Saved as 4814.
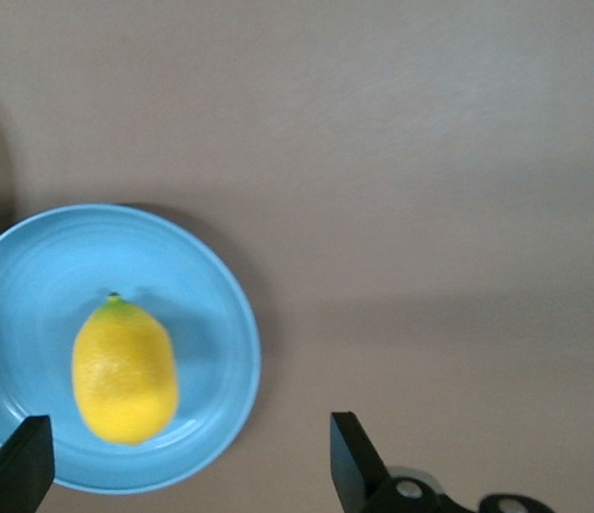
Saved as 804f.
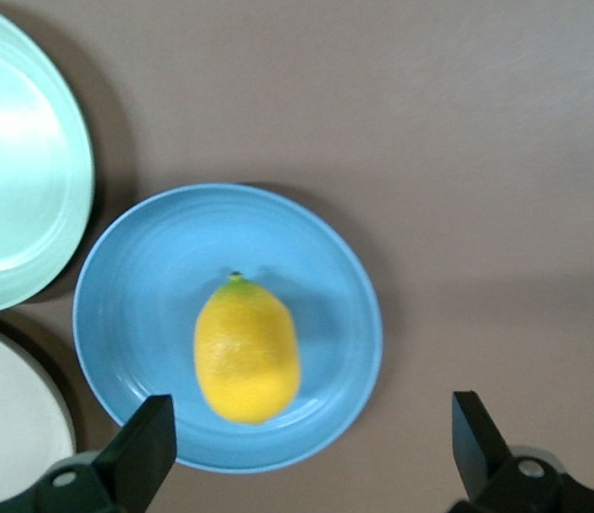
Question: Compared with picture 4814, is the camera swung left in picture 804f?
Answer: Yes

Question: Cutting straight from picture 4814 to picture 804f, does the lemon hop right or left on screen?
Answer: Right

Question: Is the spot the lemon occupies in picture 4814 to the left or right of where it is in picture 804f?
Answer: Left

